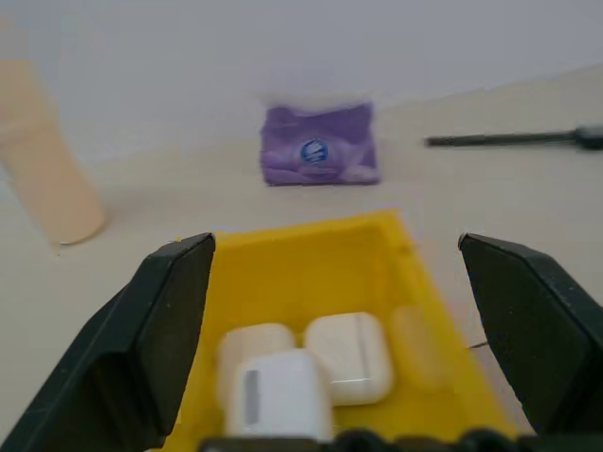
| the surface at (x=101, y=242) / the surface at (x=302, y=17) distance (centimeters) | 34.1 |
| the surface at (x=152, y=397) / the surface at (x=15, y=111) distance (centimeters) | 32.0 |
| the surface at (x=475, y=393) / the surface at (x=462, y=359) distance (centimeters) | 1.2 |
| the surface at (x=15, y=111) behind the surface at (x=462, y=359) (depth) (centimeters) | 16.6 |
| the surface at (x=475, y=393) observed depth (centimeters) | 11.2 |
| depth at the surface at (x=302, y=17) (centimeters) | 44.9 |
